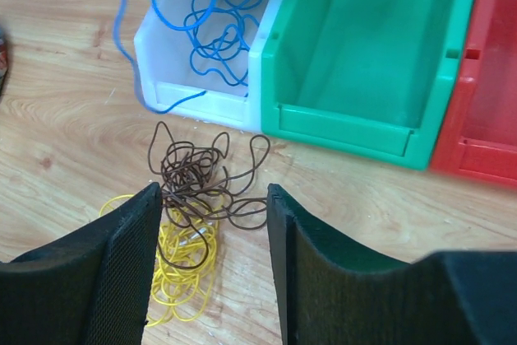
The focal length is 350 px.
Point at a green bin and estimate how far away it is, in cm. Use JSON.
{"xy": [362, 55], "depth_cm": 30.7}
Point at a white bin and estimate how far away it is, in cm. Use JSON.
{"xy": [170, 81], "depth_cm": 34.3}
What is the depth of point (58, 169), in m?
0.388
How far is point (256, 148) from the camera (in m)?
0.314
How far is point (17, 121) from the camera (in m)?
0.441
